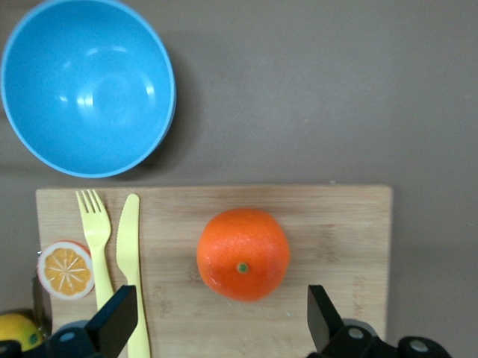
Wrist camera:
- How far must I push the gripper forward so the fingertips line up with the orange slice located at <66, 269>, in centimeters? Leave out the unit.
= 10.8
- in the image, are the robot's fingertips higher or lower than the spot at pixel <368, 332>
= higher
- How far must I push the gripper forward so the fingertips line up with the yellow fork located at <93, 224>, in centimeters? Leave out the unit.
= 10.4
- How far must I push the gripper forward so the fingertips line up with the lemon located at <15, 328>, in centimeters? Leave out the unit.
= 10.1
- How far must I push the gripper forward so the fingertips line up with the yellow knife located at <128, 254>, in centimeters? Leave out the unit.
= 10.5
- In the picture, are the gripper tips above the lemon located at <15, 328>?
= yes
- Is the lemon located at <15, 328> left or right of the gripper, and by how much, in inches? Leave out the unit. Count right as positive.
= -8.0
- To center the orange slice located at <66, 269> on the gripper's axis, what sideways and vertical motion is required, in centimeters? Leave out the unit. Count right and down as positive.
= [-15.7, 3.1]
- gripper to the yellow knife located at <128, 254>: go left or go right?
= left
